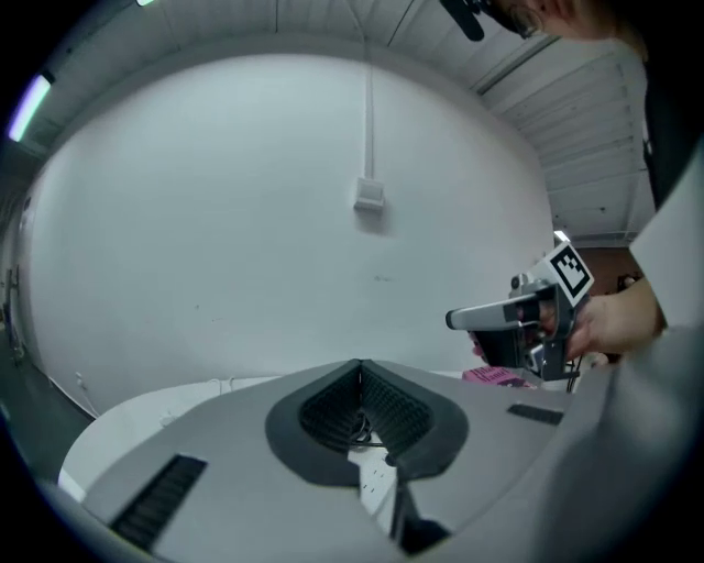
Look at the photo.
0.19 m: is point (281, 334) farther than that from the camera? Yes.
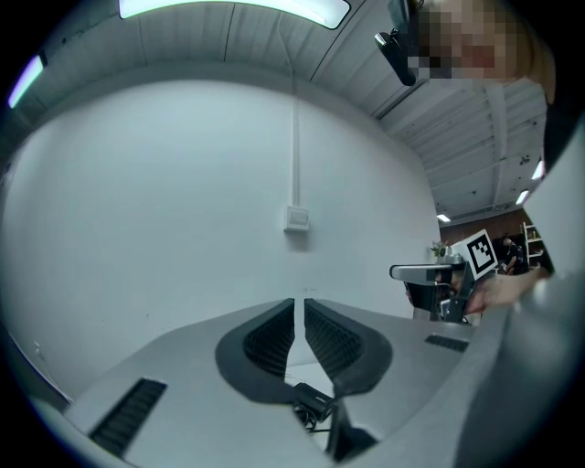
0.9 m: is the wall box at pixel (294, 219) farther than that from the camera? No.
